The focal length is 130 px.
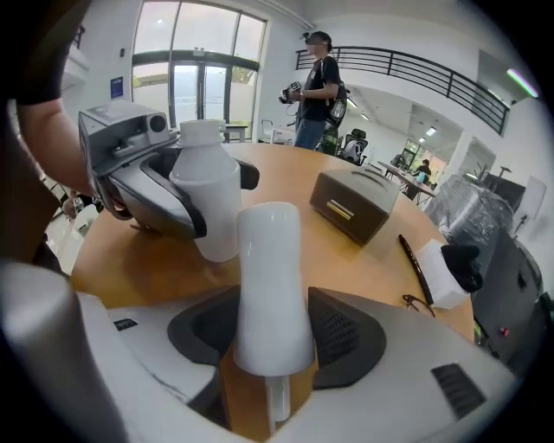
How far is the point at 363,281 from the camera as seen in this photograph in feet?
0.586

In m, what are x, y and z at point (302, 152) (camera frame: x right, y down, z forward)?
(0.164, -0.436, 0.779)

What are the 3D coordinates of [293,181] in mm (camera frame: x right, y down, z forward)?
(55, -128, 415)

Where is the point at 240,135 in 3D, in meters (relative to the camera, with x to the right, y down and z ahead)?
(-0.599, -1.382, 1.866)

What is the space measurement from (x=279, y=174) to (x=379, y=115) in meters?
9.611

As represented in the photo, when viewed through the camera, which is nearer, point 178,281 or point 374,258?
point 178,281

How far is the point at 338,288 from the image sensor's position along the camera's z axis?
0.168 meters

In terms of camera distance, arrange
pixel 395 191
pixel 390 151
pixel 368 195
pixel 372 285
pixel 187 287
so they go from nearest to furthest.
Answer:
pixel 187 287 → pixel 372 285 → pixel 368 195 → pixel 395 191 → pixel 390 151

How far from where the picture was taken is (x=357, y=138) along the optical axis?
2991 millimetres

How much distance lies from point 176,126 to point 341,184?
231.62 inches

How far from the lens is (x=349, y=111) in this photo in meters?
6.820

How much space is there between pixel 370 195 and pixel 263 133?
665.1 cm

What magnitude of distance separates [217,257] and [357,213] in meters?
0.248

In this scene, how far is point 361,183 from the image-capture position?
26.1 cm

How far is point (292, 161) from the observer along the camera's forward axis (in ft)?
1.934

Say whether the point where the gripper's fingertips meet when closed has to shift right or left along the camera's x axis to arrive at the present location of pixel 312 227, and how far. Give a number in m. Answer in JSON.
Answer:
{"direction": "right", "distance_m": 0.078}

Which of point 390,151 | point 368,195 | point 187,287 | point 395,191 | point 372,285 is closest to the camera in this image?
point 187,287

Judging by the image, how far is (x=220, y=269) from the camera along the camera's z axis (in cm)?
16.8

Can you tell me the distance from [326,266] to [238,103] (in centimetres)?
670.2

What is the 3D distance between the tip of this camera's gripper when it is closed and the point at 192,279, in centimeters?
11.6

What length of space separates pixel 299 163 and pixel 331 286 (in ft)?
1.818

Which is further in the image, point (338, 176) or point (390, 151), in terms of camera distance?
point (390, 151)

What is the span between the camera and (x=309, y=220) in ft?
0.901

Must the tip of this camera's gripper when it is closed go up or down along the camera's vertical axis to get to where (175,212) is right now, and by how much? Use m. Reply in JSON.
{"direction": "up", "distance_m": 0.059}

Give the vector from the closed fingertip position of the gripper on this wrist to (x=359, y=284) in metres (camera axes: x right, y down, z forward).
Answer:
(0.138, 0.049, 0.069)

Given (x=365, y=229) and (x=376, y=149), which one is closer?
(x=365, y=229)

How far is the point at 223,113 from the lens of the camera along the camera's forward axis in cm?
423.5
